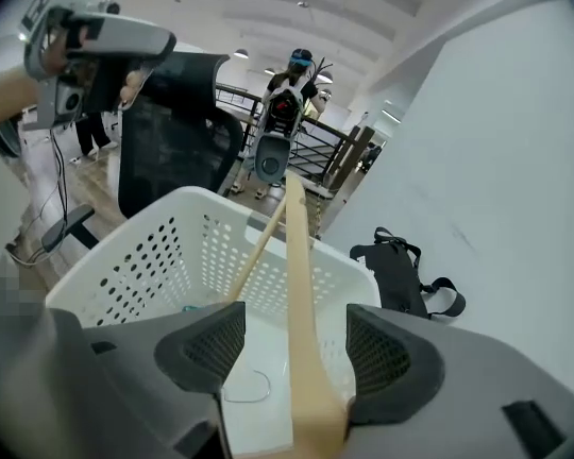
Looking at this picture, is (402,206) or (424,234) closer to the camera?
(424,234)

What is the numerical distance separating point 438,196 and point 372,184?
604mm

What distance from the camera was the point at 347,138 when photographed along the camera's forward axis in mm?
1971

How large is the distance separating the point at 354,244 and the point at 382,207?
0.262 metres

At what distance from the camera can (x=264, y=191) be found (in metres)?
2.103

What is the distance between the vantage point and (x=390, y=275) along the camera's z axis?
0.338 metres

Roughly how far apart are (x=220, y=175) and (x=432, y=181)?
73.1cm

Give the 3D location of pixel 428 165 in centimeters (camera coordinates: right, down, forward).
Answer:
(57.6, -26.1, 49.5)

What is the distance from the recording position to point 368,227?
2.681 ft

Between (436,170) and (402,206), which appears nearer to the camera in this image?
(436,170)

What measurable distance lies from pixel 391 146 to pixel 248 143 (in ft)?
7.091

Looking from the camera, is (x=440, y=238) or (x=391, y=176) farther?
(x=391, y=176)

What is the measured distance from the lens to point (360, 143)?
6.459ft

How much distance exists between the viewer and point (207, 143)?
397 mm

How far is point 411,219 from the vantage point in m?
0.512

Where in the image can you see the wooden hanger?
[300, 277]

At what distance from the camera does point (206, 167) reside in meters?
0.427

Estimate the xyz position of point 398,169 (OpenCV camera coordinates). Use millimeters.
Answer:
(595, -323, 727)

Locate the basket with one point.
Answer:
(144, 269)
